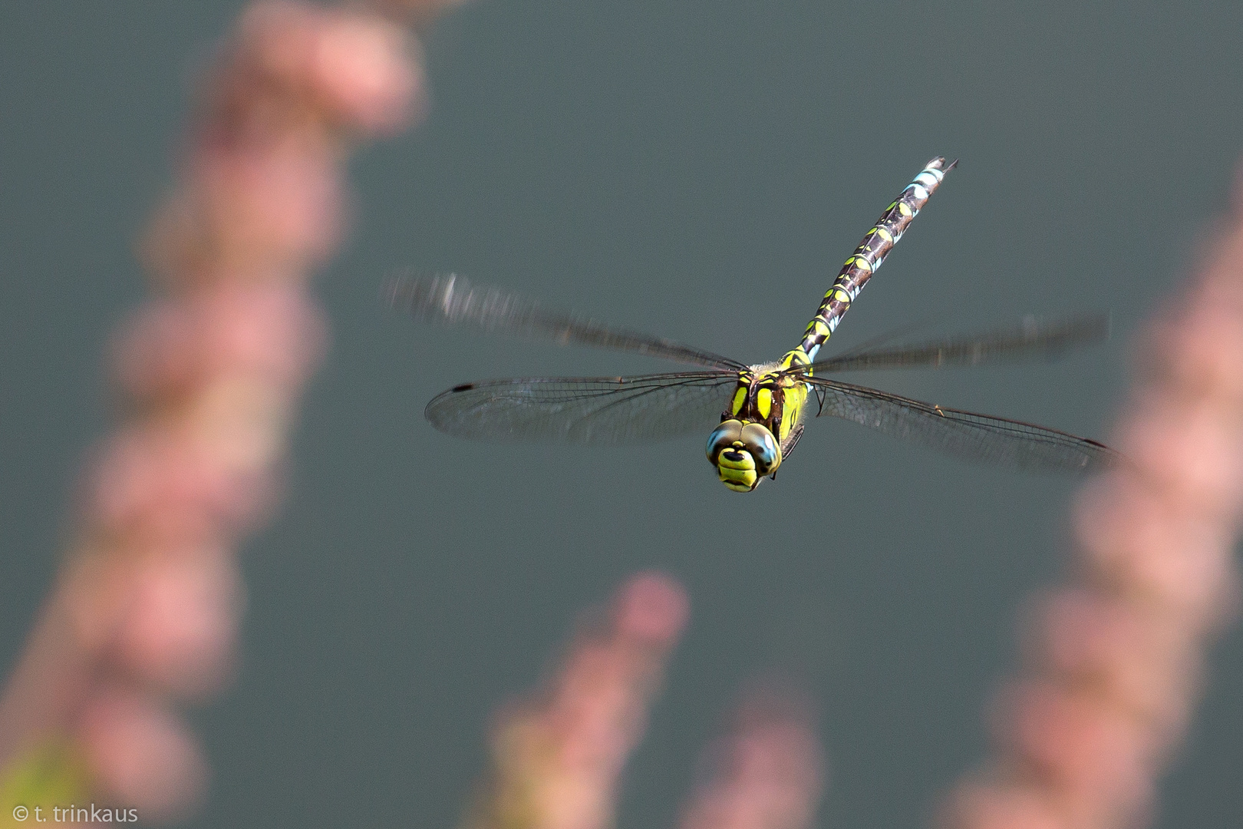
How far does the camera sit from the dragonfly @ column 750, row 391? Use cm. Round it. 24 cm
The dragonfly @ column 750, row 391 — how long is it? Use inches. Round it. 4 in
